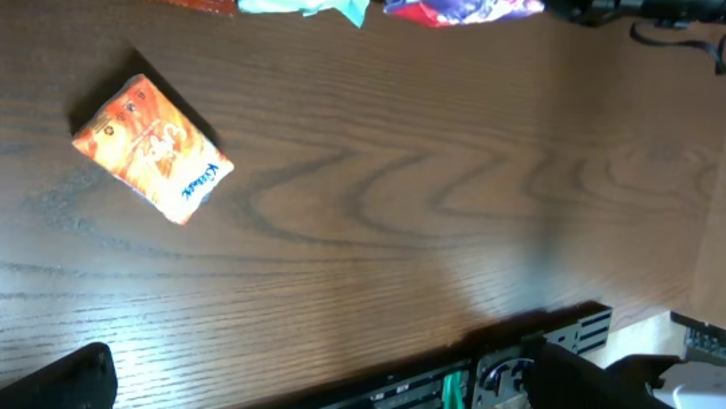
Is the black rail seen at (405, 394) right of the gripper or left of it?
right
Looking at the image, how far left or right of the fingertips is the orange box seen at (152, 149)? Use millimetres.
left by 92 millimetres
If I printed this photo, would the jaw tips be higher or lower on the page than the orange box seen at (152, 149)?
lower
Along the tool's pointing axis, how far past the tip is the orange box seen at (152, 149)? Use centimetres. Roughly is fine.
about 16 centimetres
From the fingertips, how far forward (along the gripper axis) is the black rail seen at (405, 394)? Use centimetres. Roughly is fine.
about 23 centimetres
